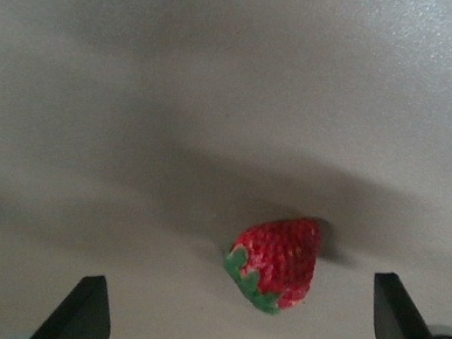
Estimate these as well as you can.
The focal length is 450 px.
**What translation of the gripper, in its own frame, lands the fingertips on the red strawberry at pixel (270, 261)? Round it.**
Expressed in the hand's own frame, the displacement to the red strawberry at pixel (270, 261) is 1 cm right, 1 cm up and 1 cm back.

